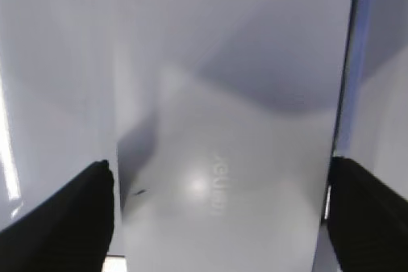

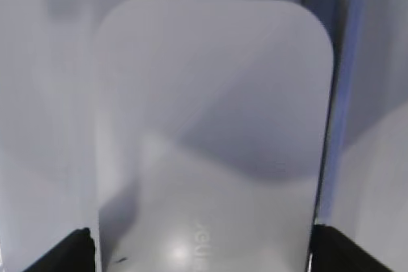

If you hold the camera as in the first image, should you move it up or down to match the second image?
up
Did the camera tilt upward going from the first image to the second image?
yes
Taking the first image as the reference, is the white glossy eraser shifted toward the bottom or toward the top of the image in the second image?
toward the bottom
